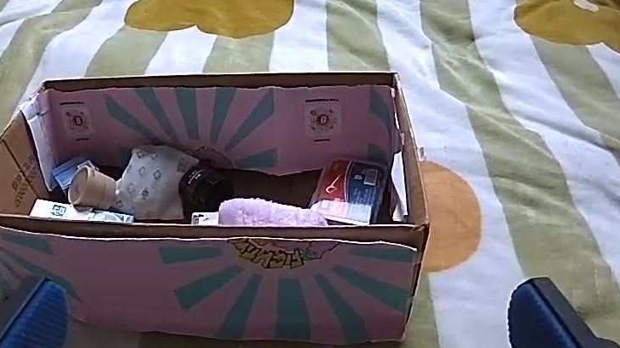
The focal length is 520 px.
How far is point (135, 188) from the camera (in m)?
0.412
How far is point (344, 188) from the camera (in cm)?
40.6
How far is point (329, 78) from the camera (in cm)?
40.8
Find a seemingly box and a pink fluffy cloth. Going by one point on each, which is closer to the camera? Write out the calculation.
Seemingly box: at (334, 285), depth ≈ 29.9 cm
Pink fluffy cloth: at (234, 212), depth ≈ 34.7 cm
Depths: 29.9 < 34.7
Closer: seemingly box
